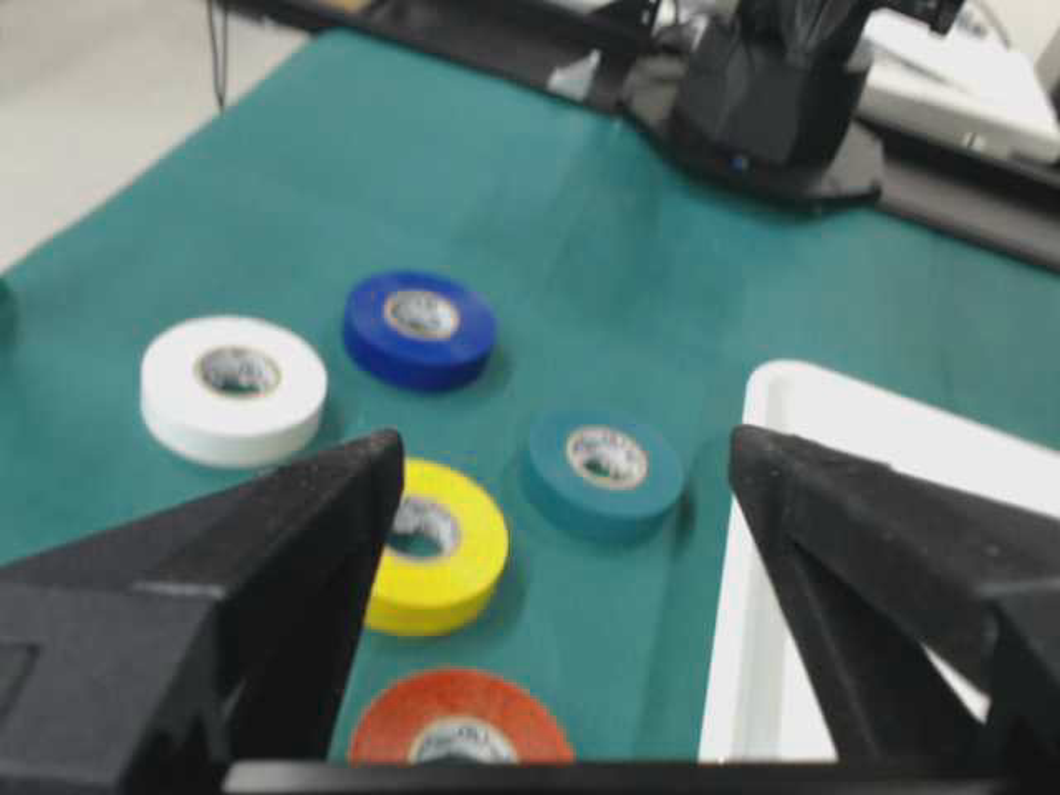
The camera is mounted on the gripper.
Operator: Not the length, the width: how wide is the white roll seen at (234, 390)? [m]
Robot: 0.074
Operator: How far is the red roll seen at (461, 729) from where the picture was taken? [m]
Robot: 0.358
